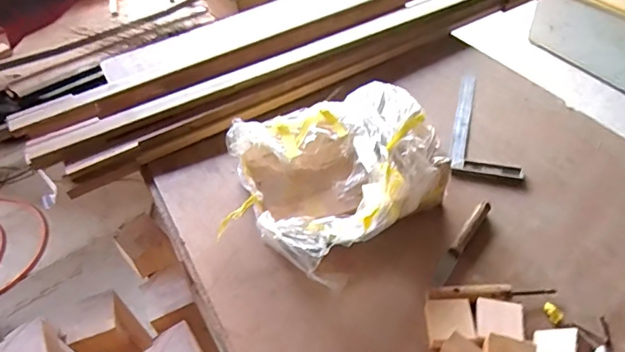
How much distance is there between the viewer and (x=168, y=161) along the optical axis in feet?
3.184

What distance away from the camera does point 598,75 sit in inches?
79.26

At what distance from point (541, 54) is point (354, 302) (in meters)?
1.966

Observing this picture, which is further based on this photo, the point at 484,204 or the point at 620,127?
the point at 620,127

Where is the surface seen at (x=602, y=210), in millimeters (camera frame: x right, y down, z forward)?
(477, 58, 778)

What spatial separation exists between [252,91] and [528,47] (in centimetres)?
175.8

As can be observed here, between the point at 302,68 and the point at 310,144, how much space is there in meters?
0.310

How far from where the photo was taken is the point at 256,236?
80.4cm

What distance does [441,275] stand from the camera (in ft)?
2.404

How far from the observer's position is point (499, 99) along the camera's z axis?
989 mm

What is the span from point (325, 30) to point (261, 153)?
18.06 inches

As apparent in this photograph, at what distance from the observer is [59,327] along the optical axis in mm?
824

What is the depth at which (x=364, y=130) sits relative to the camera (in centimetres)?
81.5

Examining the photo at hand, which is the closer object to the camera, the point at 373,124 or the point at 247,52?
the point at 373,124

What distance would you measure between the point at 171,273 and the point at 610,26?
196.3 centimetres

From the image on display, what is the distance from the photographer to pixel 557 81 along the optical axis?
80.39 inches

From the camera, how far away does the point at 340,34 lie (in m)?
1.142

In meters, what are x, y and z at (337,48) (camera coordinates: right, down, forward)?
(0.058, -0.300, 1.112)

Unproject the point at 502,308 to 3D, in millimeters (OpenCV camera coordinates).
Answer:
(273, 190, 678)

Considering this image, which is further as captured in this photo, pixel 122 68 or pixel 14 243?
pixel 14 243

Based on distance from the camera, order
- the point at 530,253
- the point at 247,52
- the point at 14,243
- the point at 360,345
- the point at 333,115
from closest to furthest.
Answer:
the point at 360,345 < the point at 530,253 < the point at 333,115 < the point at 247,52 < the point at 14,243

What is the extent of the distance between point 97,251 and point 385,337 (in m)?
1.478

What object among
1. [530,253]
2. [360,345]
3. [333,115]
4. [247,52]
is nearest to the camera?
[360,345]
